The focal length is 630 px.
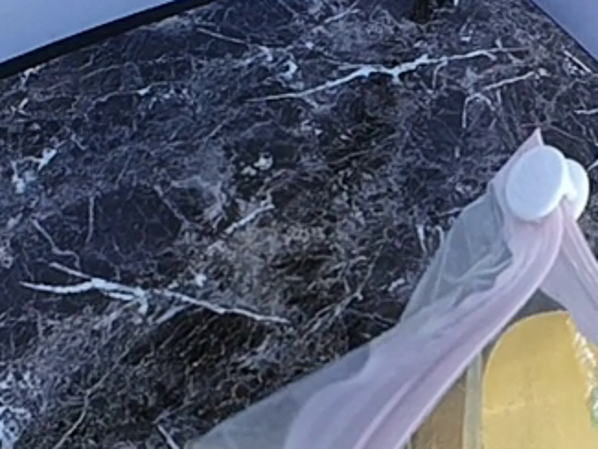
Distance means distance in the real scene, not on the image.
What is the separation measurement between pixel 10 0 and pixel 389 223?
1.109ft

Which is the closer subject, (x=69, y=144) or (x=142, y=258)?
(x=142, y=258)

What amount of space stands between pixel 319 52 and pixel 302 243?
0.199m

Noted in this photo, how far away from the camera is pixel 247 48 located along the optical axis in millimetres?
525

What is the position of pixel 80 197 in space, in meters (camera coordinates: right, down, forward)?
(-0.148, -0.018, 0.410)

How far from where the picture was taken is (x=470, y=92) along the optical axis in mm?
571

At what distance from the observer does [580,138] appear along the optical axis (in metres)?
0.585

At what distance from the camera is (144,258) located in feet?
1.311

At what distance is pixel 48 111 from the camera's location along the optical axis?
44.0 cm

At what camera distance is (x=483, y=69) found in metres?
0.598

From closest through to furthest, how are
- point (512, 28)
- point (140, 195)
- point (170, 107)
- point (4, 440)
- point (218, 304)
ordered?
point (4, 440) < point (218, 304) < point (140, 195) < point (170, 107) < point (512, 28)

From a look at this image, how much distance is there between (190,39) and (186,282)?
0.226 meters

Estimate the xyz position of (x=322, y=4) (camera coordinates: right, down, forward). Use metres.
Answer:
(0.024, -0.212, 0.585)

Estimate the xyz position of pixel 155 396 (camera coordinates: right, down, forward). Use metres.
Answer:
(-0.084, 0.101, 0.355)

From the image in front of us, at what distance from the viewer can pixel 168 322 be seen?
1.252 feet

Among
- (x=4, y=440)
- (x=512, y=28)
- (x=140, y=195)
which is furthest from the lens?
(x=512, y=28)

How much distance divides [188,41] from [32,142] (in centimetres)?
16.4

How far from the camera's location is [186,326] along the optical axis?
38.4cm

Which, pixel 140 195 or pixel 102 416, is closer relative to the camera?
pixel 102 416

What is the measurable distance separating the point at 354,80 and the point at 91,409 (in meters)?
0.348

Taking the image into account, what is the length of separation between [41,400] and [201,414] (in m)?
0.094

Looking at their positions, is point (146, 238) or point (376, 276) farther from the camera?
point (376, 276)

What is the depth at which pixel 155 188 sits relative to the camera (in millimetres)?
430
